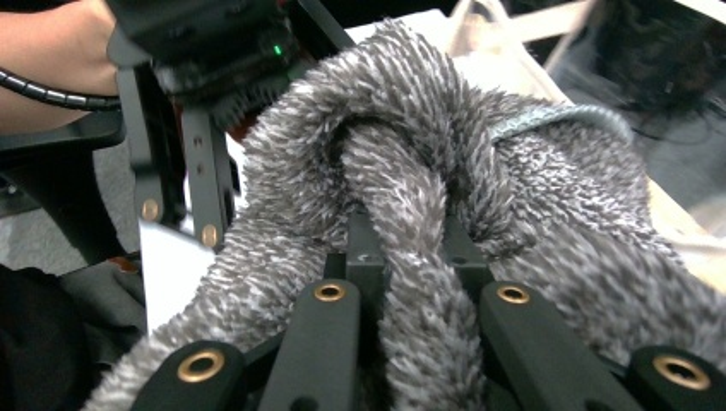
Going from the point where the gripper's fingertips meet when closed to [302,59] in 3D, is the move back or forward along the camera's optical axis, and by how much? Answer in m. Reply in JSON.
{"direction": "forward", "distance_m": 0.033}

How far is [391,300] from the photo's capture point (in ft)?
0.238

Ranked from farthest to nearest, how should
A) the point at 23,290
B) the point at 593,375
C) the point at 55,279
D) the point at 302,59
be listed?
the point at 55,279, the point at 23,290, the point at 302,59, the point at 593,375

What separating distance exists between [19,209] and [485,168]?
1.553 metres

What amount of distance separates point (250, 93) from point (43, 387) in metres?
0.341

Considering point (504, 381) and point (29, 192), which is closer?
point (504, 381)

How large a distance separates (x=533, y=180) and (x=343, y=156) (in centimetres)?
5.2

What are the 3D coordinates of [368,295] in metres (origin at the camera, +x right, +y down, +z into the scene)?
(0.001, 0.019, 0.077)

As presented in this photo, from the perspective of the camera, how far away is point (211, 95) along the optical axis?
0.136 m

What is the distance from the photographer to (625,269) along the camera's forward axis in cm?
8.0

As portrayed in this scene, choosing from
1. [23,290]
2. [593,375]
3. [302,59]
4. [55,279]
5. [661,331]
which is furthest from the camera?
[55,279]

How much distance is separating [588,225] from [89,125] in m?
0.507

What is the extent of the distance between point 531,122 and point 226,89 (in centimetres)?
10.6

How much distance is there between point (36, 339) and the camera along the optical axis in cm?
33.0

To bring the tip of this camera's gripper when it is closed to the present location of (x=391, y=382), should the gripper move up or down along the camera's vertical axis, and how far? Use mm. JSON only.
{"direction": "down", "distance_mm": 25}

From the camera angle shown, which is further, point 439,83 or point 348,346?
point 439,83

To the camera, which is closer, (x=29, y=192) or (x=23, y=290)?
(x=23, y=290)

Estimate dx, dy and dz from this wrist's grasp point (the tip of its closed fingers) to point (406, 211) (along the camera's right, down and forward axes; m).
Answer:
(0.001, -0.005, -0.033)

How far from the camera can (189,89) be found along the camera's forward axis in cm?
12.9

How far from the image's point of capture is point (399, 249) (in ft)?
0.251

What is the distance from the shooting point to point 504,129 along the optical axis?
0.105 m

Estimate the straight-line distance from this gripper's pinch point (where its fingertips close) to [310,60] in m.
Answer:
0.081

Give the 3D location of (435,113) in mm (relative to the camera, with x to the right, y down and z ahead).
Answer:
(17, -21, 84)

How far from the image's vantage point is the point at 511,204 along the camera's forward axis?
97 millimetres

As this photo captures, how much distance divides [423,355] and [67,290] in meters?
0.505

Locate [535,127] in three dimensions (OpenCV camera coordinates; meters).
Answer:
(0.051, -0.023, 0.110)

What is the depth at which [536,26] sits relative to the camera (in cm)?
38.9
